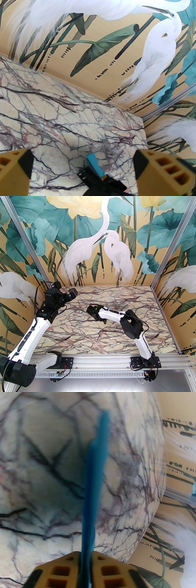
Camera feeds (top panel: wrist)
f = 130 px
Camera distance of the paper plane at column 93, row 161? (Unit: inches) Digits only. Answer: 17.2
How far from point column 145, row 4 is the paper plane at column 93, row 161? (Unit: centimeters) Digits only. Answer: 59.4
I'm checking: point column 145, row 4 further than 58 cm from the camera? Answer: No.
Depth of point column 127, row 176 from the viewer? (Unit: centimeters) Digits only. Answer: 53.2
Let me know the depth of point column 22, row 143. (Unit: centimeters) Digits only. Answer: 31.4
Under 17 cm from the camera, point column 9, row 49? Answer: No.
